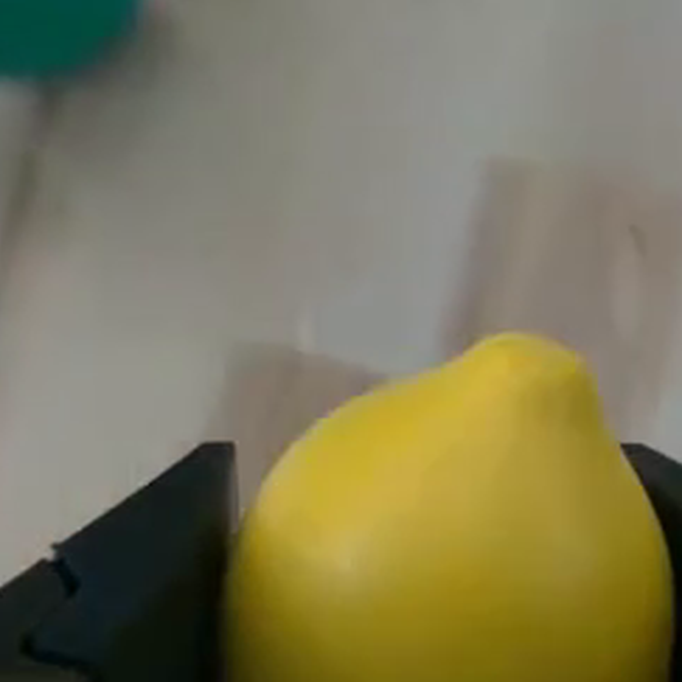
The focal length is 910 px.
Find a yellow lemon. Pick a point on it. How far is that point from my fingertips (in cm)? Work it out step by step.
Where the fingertips would meet: at (420, 485), depth ≈ 11.0 cm
Yellow lemon: at (447, 585), depth ≈ 7.3 cm
Forward = object depth - fingertip depth = 7.3 - 11.0 = -3.7 cm
Right of the fingertips ≈ -0.1 cm
Down from the fingertips ≈ 0.2 cm
Distance = sqrt(forward^2 + right^2 + down^2) = sqrt((-3.7)^2 + (-0.1)^2 + 0.2^2) = 3.7 cm
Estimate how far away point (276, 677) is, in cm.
7.8
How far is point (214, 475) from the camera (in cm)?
9.6
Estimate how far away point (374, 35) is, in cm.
20.4
